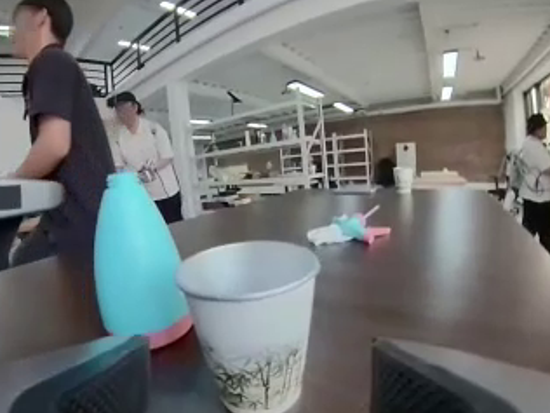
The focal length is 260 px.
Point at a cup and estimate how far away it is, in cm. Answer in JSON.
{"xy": [249, 324], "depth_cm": 11.1}
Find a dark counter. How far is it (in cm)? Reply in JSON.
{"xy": [462, 269], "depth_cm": 27.1}
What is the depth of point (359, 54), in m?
3.50
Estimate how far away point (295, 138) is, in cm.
288.5
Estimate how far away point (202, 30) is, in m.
2.98
